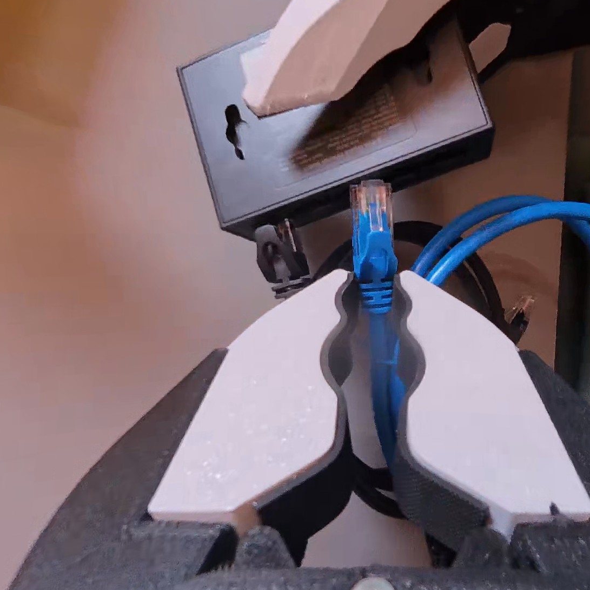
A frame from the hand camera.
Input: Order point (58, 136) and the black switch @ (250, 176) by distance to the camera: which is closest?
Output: the black switch @ (250, 176)
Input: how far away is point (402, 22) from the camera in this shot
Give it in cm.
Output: 10.4cm
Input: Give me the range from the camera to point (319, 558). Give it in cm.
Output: 18.5cm
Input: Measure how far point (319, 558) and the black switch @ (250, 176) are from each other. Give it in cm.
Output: 15.9cm
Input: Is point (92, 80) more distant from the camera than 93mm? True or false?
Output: true
